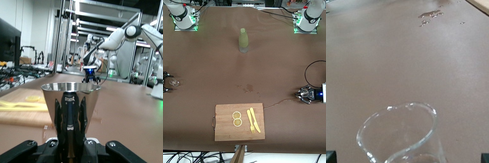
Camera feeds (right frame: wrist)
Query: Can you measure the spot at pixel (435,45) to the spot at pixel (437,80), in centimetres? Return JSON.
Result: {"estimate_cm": 13.3}
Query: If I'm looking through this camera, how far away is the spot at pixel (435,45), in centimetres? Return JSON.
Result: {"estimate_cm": 42.3}
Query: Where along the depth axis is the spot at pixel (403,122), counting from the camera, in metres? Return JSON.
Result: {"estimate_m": 0.217}
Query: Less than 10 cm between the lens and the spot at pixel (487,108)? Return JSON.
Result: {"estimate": false}
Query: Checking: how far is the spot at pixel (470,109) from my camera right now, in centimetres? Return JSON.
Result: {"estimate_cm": 23.7}
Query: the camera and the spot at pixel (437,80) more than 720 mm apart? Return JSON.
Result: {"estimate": false}
